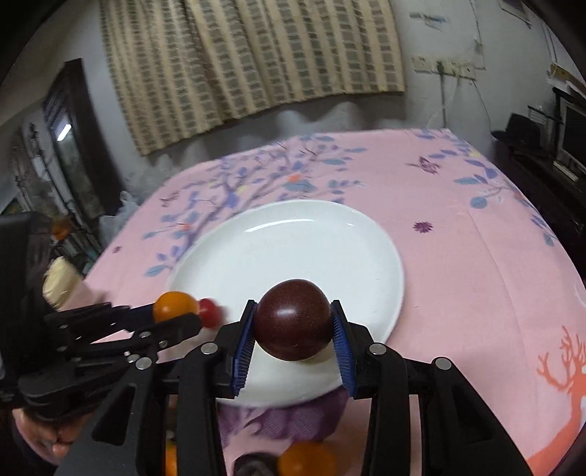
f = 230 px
What's the depth to the point at <395, 322>? Answer: 152 mm
Can you see the striped curtain? Answer: yes
